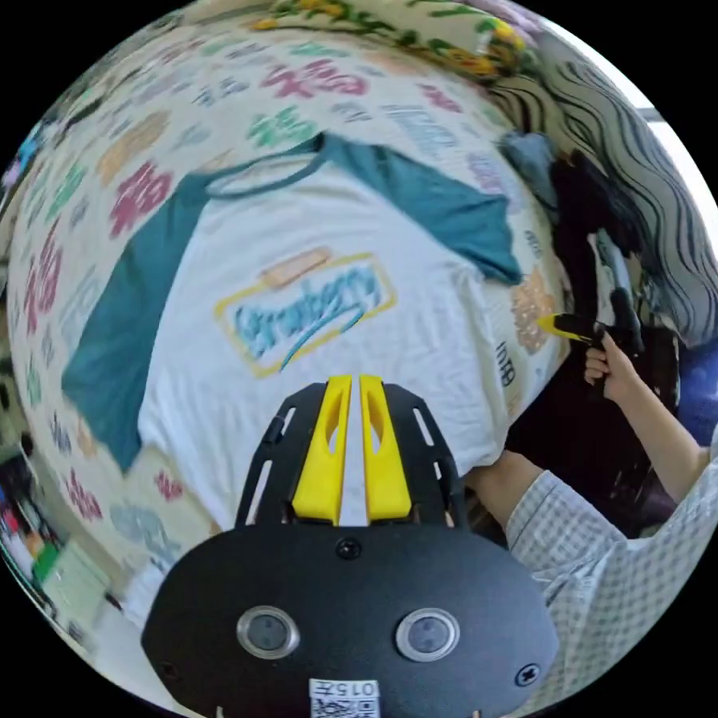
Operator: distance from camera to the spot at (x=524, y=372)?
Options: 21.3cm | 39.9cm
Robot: 39.9cm
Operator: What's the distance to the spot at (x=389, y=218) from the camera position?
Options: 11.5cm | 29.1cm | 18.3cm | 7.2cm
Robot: 29.1cm
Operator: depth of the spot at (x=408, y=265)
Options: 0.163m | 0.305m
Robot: 0.305m
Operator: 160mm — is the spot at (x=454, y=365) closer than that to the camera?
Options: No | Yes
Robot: No
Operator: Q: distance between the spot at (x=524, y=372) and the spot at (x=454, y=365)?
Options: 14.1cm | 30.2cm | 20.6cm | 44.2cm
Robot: 20.6cm
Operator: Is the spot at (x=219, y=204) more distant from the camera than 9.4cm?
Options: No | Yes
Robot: Yes
